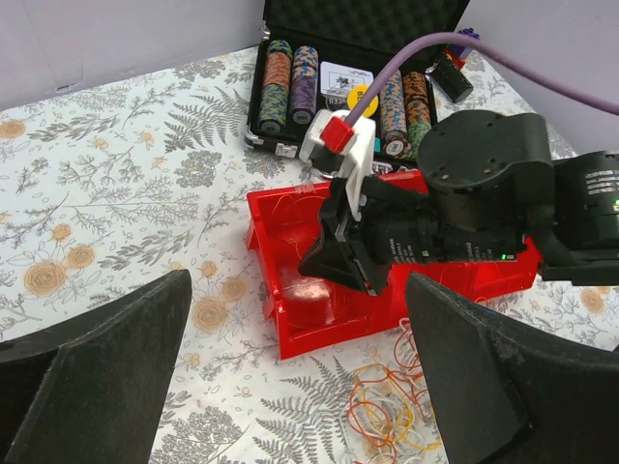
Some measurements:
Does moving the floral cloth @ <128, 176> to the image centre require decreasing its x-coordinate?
no

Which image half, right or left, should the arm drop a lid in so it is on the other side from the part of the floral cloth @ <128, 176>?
right

